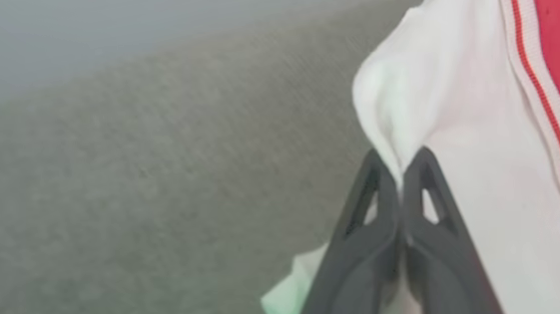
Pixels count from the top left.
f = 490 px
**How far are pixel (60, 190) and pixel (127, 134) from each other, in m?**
0.030 metres

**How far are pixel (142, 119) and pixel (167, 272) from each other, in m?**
0.065 metres

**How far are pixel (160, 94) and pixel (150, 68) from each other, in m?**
0.014 metres

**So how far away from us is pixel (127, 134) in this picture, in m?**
0.215 metres

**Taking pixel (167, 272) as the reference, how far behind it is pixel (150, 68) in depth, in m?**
0.039 metres

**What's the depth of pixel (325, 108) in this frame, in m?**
0.219 metres

